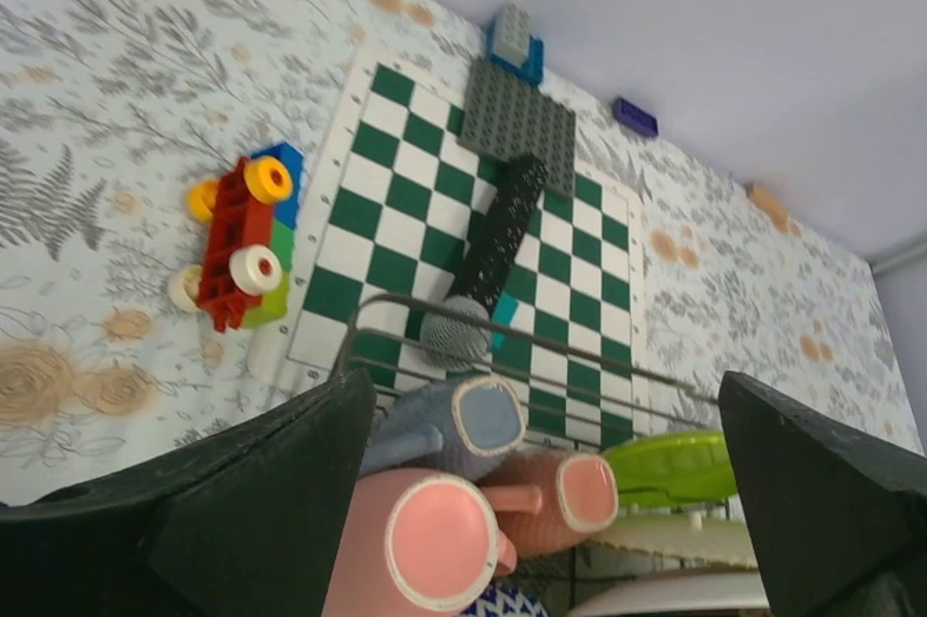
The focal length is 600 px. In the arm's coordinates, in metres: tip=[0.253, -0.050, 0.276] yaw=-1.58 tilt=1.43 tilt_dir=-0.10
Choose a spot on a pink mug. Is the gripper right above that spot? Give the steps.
Pink mug: pixel (549, 491)
Spot straight below the gripper: (280, 534)
Gap right in the image: about 0.115 m
Gap up in the image: about 0.020 m
Image right, in the arm's axes = (cos(yaw), sin(yaw)) = (cos(-1.58), sin(-1.58)) = (-0.009, -1.000)
Image up, in the arm's axes = (-sin(yaw), cos(yaw)) = (1.000, -0.009)
Move = gap right * image right + gap up * image up = 0.115 * (-0.009, -1.000) + 0.020 * (1.000, -0.009) = (0.019, -0.115) m
Goal = tip + move = (0.253, -0.050) + (0.019, -0.115) = (0.272, -0.165) m
Length of the move = sqrt(0.019^2 + (-0.115)^2) = 0.117 m
Lined up (within 0.02 m)? 0.117 >= 0.02, so no
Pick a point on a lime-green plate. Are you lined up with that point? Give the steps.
Lime-green plate: pixel (671, 468)
Spot straight below the gripper: (280, 534)
Gap right in the image: about 0.201 m
Gap up in the image: about 0.045 m
Image right, in the arm's axes = (cos(yaw), sin(yaw)) = (cos(-1.58), sin(-1.58)) = (-0.009, -1.000)
Image up, in the arm's axes = (-sin(yaw), cos(yaw)) = (1.000, -0.009)
Move = gap right * image right + gap up * image up = 0.201 * (-0.009, -1.000) + 0.045 * (1.000, -0.009) = (0.043, -0.201) m
Goal = tip + move = (0.253, -0.050) + (0.043, -0.201) = (0.296, -0.251) m
Length of the move = sqrt(0.043^2 + (-0.201)^2) = 0.206 m
Lined up (within 0.02 m)? 0.206 >= 0.02, so no
